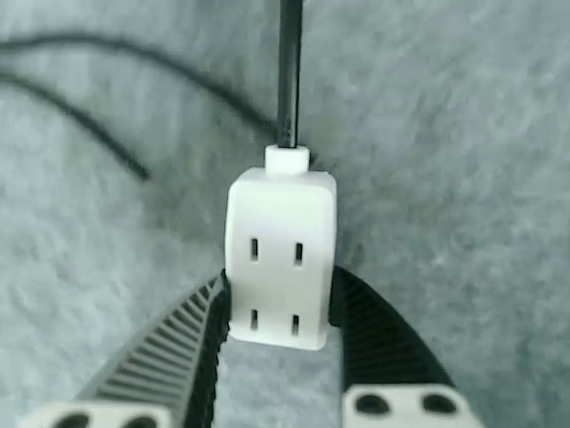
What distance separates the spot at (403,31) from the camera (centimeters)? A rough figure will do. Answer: Close to 11 centimeters.
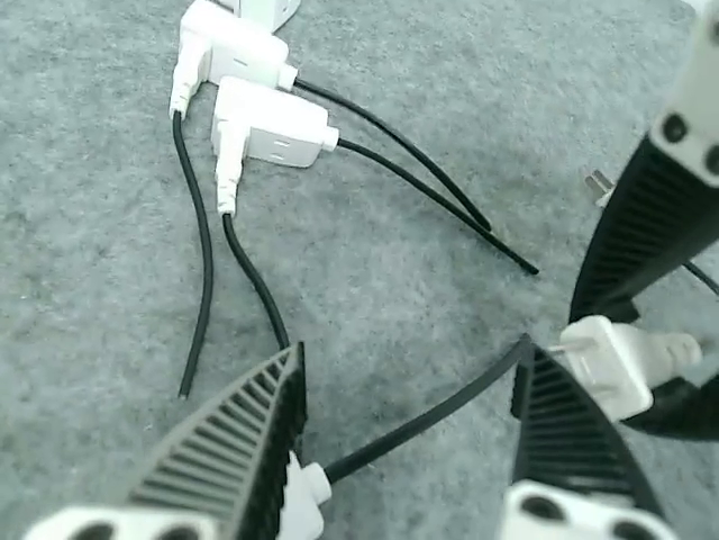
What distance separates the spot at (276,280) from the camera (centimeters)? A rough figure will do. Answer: Close to 22 centimeters.
